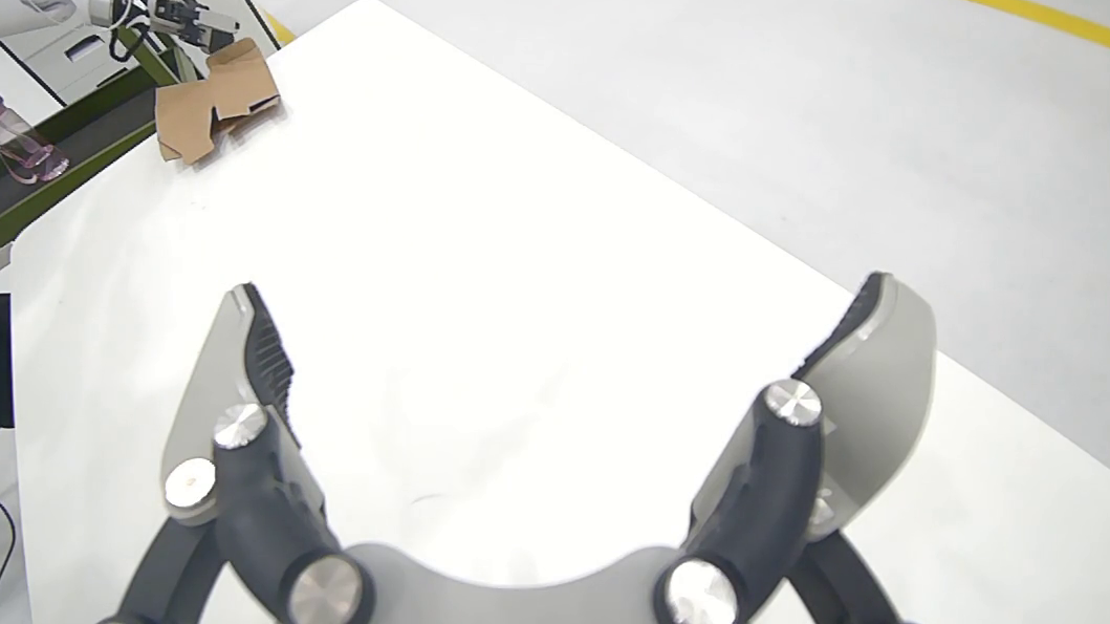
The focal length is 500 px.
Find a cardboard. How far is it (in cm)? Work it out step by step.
Position in the image: (239, 87)
Edges: (158, 136), (267, 69)
Size in the image = √((267 - 158)² + (136 - 69)²) = 128 px
Physical size ≈ 15.3 cm
Distance = focal length × physical size / size in the image = 500 × 15.3 / 128 = 59.8 cm
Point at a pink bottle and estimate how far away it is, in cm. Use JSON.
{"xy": [34, 159], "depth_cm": 85.5}
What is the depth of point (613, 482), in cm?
30.1
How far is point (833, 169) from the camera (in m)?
1.14
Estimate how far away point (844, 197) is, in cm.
108.9
